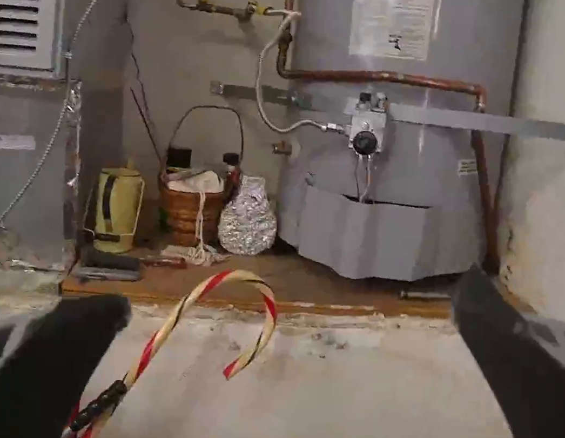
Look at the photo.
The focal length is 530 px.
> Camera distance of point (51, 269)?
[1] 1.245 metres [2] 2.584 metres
[1] 1.245 metres
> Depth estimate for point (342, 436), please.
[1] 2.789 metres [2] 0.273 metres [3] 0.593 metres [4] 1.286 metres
[4] 1.286 metres
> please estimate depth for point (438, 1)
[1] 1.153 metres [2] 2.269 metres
[1] 1.153 metres
